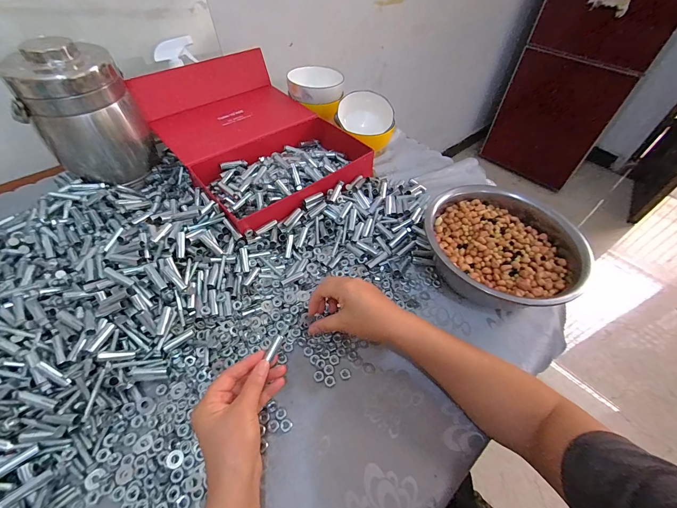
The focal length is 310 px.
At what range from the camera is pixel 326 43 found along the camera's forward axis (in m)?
0.959

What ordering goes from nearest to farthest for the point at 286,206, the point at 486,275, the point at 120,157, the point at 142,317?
the point at 142,317, the point at 486,275, the point at 286,206, the point at 120,157

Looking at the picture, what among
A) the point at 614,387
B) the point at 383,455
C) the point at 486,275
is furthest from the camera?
the point at 614,387

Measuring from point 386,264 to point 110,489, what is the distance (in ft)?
1.404

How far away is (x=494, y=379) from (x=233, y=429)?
0.277 metres

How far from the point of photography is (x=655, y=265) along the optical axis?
1.677 metres

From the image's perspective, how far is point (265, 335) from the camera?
0.420 metres

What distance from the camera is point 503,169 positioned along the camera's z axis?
205.1 cm

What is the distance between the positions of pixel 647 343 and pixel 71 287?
6.331 feet

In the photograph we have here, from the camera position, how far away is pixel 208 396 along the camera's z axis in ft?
1.004

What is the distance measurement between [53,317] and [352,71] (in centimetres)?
108.1

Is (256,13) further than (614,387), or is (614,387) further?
(614,387)

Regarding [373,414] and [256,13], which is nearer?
[373,414]

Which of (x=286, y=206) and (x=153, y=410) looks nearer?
(x=153, y=410)

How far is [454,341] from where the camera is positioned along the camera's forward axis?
0.359 m

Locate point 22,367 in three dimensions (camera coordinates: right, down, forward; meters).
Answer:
(-0.369, 0.132, 0.358)

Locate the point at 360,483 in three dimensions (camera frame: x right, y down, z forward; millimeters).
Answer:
(23, 243, 326)

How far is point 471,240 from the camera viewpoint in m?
0.483

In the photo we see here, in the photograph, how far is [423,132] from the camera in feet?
6.011

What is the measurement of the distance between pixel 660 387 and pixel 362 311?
4.974ft

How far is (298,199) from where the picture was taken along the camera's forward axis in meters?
0.519

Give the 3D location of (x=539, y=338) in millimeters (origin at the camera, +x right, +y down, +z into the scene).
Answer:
(291, 122, 445)

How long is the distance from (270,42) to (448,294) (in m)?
0.823
